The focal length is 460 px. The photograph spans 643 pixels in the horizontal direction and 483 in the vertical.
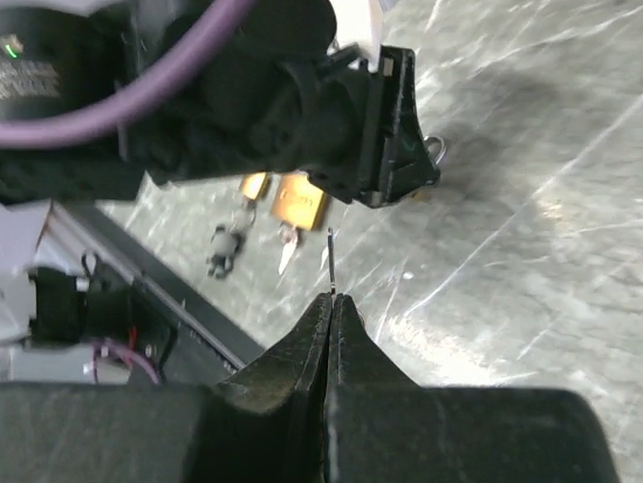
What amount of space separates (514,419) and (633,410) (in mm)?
314

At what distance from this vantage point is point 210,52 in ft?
0.568

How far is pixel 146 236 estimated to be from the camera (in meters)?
0.614

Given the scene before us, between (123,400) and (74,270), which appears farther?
(74,270)

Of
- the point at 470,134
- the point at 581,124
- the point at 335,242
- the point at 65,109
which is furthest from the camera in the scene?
the point at 335,242

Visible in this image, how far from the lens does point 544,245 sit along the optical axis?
0.317 m

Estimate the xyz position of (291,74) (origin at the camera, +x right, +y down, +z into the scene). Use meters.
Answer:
(-0.012, -0.068, 0.191)

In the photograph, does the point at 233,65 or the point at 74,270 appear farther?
the point at 74,270

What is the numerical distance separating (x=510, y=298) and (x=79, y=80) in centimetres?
29.2

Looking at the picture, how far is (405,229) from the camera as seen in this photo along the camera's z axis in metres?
0.386

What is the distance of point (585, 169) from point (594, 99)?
50 millimetres

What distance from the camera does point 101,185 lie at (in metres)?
0.220

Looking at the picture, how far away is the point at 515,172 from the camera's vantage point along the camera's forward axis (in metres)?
0.336

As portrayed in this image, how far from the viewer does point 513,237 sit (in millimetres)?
331

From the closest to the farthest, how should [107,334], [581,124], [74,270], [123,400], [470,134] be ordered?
1. [123,400]
2. [581,124]
3. [470,134]
4. [107,334]
5. [74,270]

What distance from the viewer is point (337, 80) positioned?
266 mm

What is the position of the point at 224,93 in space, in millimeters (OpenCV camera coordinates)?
(-40, -61, 193)

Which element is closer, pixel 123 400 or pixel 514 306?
pixel 123 400

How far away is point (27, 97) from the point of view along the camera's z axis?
0.632ft

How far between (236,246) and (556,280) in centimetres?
31.7

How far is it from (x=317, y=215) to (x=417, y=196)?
9.8 cm

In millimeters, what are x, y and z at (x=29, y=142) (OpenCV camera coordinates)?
(-114, -39, 187)

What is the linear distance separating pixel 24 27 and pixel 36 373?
26.65 inches
